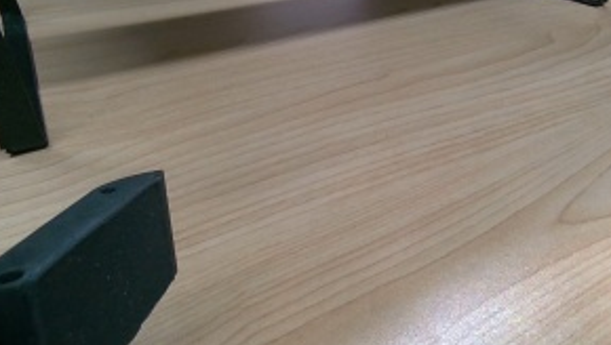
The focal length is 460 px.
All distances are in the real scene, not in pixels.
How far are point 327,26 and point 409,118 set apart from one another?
7.10 inches

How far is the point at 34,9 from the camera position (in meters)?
0.481

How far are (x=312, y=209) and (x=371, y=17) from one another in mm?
290

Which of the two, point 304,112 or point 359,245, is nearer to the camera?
point 359,245

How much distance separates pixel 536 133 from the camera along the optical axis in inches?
10.47

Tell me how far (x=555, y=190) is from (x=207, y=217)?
17.3cm

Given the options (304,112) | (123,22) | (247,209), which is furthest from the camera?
(123,22)

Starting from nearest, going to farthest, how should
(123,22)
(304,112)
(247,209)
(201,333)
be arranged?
(201,333) → (247,209) → (304,112) → (123,22)

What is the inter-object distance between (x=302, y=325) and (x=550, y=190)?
0.145 metres

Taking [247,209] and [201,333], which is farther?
[247,209]

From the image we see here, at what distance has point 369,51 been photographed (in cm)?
37.3

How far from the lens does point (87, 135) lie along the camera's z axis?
0.279 m

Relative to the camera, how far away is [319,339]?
164mm

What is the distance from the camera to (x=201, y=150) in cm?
26.3

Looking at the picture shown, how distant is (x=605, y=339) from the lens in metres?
0.156

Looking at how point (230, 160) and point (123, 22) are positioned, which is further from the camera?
point (123, 22)

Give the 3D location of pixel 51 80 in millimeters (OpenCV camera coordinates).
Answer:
(-180, -66, 341)

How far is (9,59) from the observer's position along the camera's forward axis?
0.245 m

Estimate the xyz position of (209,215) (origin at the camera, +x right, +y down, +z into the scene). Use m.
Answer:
(-0.044, 0.020, 0.219)

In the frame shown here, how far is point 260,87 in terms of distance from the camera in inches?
12.78

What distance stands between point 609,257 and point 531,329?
0.189 ft

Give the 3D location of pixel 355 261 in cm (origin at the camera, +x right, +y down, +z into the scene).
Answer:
(2.1, 3.7, 19.2)

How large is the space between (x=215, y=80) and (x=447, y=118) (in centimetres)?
16.6
